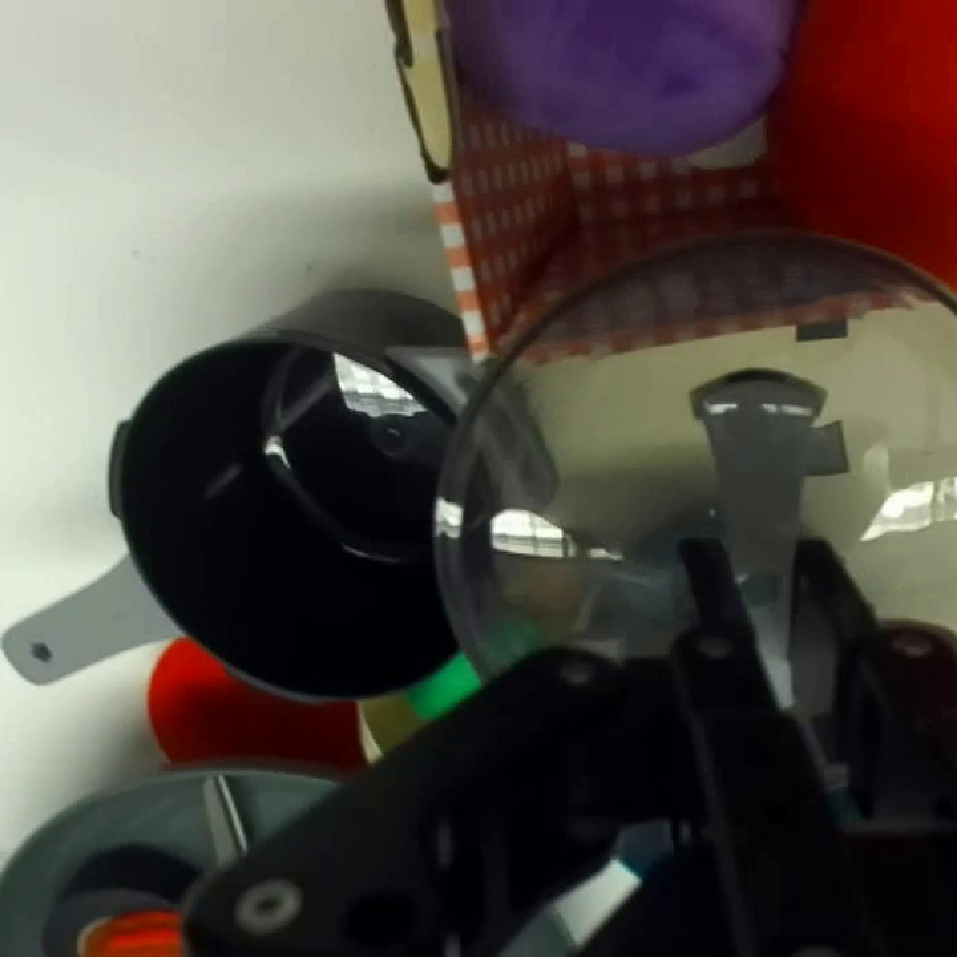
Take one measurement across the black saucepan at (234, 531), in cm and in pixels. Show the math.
True span ≈ 10.2 cm
Edges: (228, 669), (243, 336)
Span in the image = sqrt((243 - 228)^2 + (669 - 336)^2) = 333 px
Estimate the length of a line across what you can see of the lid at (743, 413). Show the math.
True span ≈ 6.5 cm
Edges: (740, 236), (748, 598)
Span in the image = sqrt((748 - 740)^2 + (598 - 236)^2) = 362 px
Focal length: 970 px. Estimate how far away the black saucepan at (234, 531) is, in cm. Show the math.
Distance = focal length * true span / span in the image = 970 * 10.2 / 333 = 29.7 cm
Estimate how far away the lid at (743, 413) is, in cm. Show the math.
Distance = focal length * true span / span in the image = 970 * 6.5 / 362 = 17.4 cm
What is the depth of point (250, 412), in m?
0.327
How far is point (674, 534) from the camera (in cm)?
17.4
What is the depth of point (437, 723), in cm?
11.1
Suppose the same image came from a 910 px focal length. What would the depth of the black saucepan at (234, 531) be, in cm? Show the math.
Distance = focal length * true span / span in the image = 910 * 10.2 / 333 = 27.9 cm
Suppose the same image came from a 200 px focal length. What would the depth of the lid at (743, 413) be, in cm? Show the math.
Distance = focal length * true span / span in the image = 200 * 6.5 / 362 = 3.6 cm
